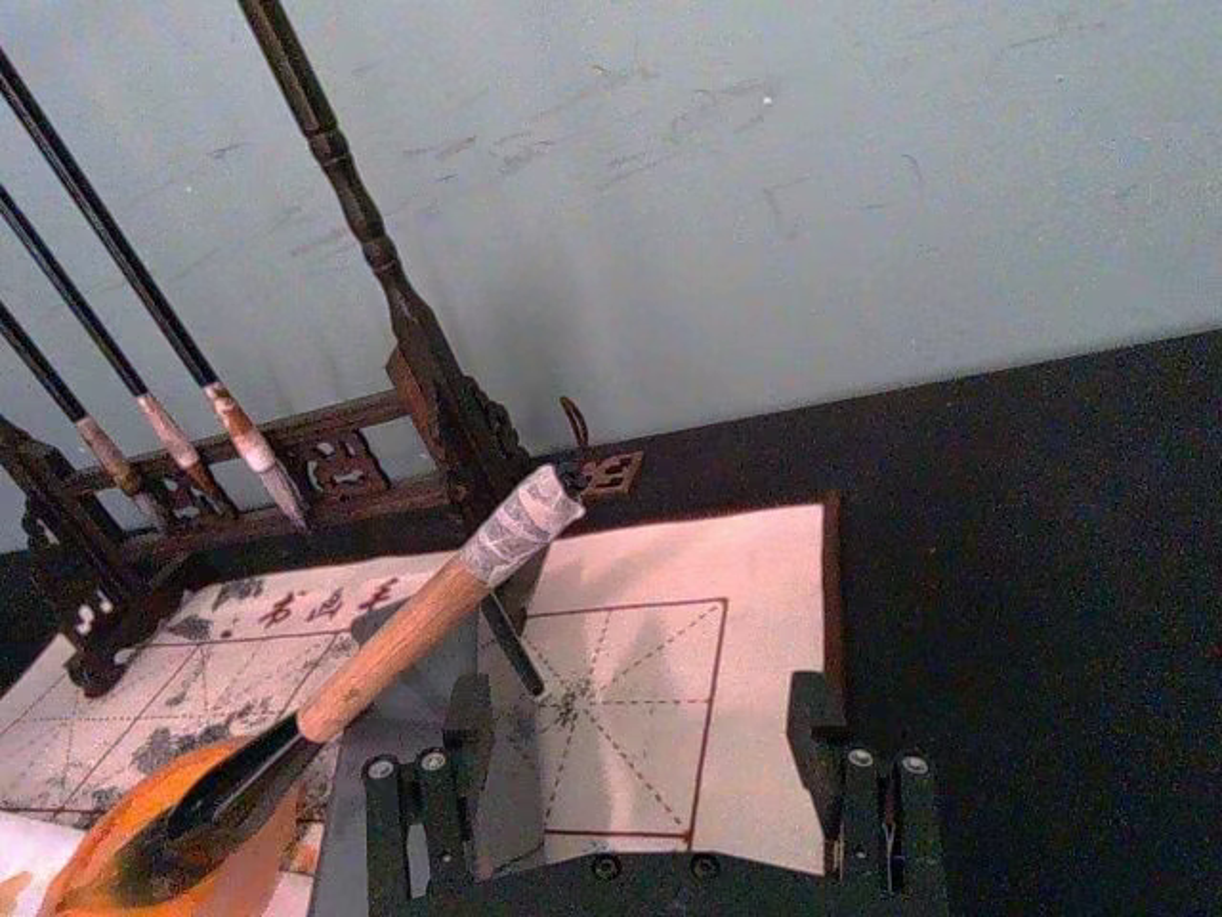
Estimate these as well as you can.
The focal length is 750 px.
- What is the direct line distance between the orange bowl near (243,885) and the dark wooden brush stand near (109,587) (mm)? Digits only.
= 239
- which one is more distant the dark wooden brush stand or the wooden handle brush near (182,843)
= dark wooden brush stand
